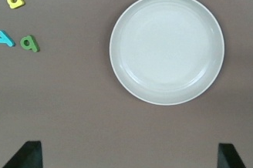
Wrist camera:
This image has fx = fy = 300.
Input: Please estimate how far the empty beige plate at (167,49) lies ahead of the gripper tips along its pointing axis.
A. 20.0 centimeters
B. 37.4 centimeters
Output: B. 37.4 centimeters
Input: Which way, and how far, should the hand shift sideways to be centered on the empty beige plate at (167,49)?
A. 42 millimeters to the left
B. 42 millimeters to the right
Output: B. 42 millimeters to the right
